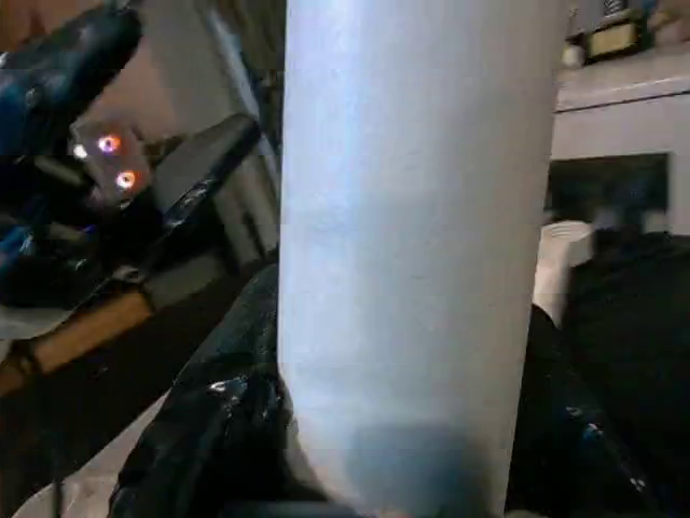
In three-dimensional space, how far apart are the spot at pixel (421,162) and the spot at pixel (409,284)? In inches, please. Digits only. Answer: 0.6
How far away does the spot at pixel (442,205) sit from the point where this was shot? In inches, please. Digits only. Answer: 2.2
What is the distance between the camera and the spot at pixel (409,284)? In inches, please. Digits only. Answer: 2.3
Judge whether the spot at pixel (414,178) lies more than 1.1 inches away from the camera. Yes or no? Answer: Yes
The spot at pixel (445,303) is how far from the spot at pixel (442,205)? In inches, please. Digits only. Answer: 0.5
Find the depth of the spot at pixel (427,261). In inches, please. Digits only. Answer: 2.3
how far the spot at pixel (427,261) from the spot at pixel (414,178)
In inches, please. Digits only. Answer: 0.4
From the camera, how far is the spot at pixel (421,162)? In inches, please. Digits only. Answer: 2.2
